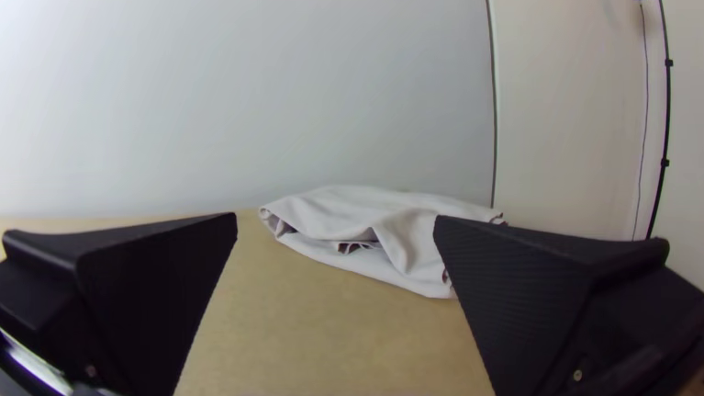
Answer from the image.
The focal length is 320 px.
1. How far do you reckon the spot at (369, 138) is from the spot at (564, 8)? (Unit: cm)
63.4 cm.
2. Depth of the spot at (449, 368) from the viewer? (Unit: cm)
21.6 cm.
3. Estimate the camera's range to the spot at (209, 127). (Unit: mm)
526 mm.
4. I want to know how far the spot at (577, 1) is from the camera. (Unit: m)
0.554 m.
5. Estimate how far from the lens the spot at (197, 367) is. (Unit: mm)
217 mm.
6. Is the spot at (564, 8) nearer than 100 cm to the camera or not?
Yes.
